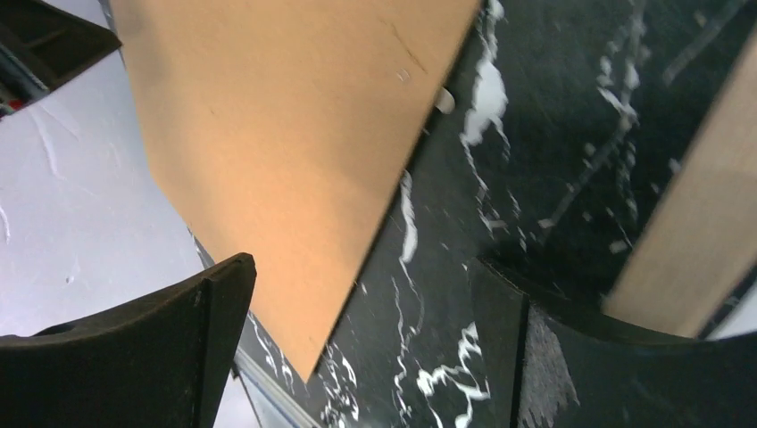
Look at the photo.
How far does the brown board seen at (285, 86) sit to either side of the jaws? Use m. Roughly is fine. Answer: 0.04 meters to the left
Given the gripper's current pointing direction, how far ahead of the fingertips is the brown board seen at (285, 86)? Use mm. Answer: roughly 91 millimeters
